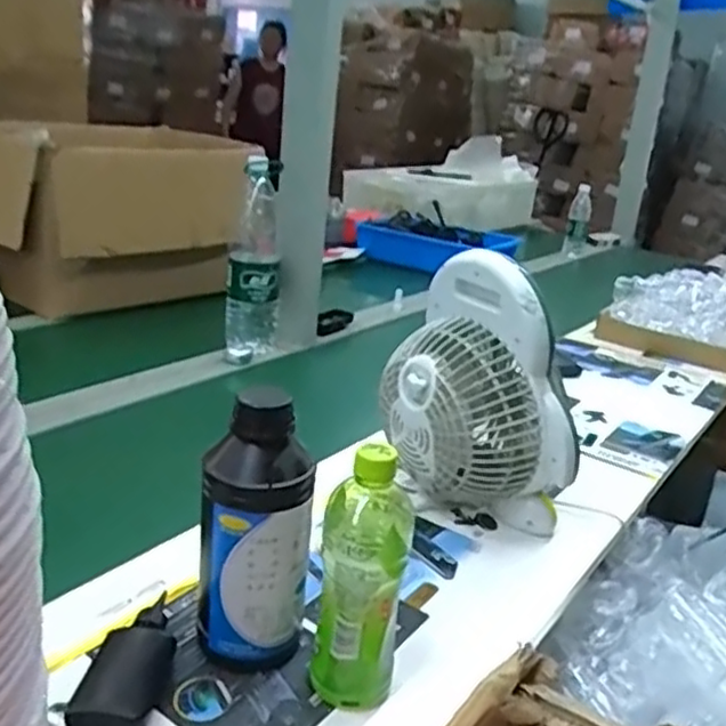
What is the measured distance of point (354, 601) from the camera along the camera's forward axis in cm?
52.9

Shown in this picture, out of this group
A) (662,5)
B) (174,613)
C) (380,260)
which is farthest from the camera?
(662,5)

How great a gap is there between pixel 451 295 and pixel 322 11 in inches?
21.91

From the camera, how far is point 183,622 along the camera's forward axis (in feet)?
2.104

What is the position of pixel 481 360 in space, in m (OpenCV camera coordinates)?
(0.121, -0.003, 0.773)

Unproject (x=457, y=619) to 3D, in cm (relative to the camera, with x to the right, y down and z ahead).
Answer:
(8.7, 23.5, 69.1)

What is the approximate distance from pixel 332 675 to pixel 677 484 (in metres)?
1.168

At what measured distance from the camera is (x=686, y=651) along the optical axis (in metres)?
0.738

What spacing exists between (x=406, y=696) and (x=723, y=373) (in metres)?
1.081

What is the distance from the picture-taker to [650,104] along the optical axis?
102.16 inches

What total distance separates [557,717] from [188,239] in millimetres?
1135

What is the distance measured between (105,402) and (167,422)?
0.093 metres

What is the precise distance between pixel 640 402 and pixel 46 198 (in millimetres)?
1022

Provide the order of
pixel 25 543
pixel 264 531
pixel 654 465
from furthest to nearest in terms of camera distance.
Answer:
pixel 654 465 → pixel 264 531 → pixel 25 543

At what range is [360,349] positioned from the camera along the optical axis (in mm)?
1419

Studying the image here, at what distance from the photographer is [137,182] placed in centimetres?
125.2

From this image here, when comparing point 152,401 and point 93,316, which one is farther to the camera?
point 93,316

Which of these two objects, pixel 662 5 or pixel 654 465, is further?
pixel 662 5

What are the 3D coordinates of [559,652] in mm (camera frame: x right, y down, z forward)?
(197, 289, 751)

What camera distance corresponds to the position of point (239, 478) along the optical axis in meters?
0.561

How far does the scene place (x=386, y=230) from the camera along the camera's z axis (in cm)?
210.0

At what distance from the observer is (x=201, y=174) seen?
133.9cm

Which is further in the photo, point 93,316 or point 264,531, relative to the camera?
point 93,316
